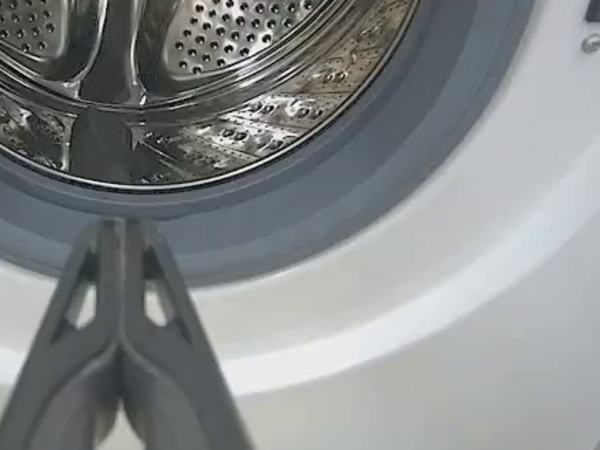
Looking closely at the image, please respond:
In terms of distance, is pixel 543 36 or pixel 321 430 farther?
pixel 321 430

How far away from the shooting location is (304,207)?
0.40 m

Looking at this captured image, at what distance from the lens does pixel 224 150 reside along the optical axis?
1.473 ft

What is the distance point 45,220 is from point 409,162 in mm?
208

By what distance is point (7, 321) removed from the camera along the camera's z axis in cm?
39.5

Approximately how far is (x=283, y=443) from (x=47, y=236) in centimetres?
22.7

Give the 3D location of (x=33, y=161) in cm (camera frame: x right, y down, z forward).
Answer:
(-17.9, -4.3, 42.7)

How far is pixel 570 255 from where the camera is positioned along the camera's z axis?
1.349ft

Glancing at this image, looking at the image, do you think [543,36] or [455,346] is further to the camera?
[455,346]

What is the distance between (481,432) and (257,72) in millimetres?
294

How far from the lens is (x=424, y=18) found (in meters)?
0.37

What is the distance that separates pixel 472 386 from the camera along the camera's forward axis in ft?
1.55

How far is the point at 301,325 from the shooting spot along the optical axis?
44.0 cm

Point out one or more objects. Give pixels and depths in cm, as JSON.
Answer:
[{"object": "washing machine", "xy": [496, 325], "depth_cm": 43.9}]

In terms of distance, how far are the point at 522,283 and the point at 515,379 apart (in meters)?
0.09

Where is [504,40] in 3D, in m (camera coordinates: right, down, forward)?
(0.093, -0.087, 0.341)

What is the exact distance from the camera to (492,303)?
1.393ft
